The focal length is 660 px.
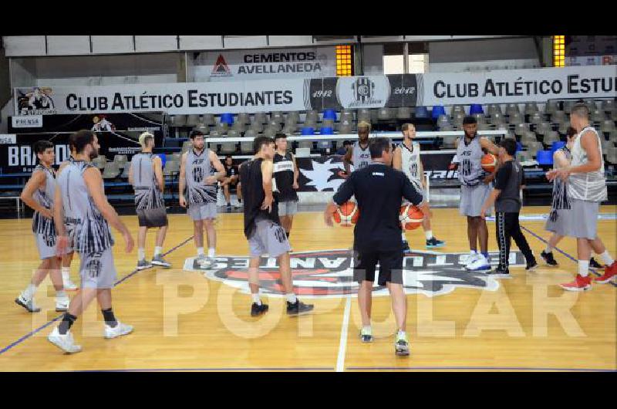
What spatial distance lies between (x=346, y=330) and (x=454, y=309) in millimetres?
1305

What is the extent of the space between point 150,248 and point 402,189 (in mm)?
7117

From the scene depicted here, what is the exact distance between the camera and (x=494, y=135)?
59.6 feet

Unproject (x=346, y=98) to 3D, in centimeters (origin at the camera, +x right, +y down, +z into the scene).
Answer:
(126, -350, 2184)

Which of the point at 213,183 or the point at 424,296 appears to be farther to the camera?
the point at 213,183

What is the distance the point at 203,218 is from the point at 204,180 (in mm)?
523

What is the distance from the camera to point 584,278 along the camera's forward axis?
7.27m

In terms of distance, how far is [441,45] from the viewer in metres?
24.2

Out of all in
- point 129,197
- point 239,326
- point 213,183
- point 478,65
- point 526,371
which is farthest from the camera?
point 478,65

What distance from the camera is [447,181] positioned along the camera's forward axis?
18.1 metres

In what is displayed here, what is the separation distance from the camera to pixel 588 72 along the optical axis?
69.2ft

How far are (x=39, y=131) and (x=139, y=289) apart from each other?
1515 cm

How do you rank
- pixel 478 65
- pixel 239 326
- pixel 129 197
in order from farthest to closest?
pixel 478 65 > pixel 129 197 > pixel 239 326

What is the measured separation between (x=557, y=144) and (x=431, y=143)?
362 centimetres

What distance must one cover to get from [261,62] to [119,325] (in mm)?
19476

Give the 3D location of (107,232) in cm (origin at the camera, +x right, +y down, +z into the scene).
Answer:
(-173, 24, 570)

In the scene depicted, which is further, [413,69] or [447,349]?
[413,69]

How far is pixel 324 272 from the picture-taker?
8.73 m

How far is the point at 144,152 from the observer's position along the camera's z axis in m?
9.20

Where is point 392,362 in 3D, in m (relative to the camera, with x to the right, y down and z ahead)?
(0.64, 1.21, 5.06)

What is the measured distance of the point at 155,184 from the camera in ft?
30.7

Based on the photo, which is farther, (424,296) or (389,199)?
(424,296)

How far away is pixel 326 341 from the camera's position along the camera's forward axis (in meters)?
5.66
